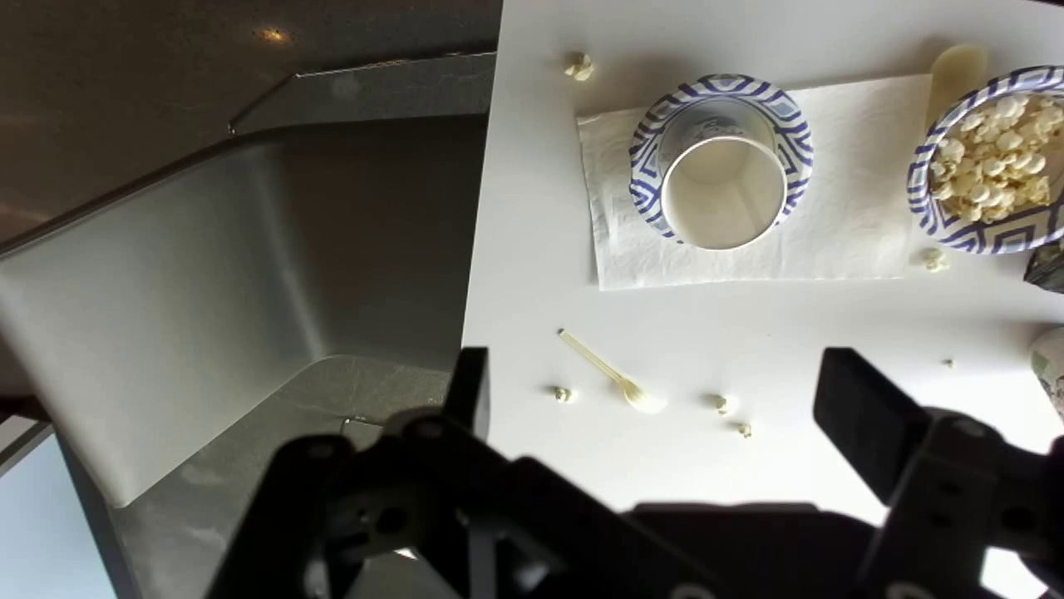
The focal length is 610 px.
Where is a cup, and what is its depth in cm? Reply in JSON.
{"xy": [726, 175], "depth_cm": 53.7}
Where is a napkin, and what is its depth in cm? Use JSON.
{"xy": [840, 240], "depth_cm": 55.4}
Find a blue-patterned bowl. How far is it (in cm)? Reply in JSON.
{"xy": [1032, 227], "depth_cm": 49.7}
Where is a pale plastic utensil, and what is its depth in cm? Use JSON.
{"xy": [644, 402], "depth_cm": 69.2}
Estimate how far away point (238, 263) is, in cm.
93.7
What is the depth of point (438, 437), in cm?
11.3
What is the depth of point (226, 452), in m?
2.177
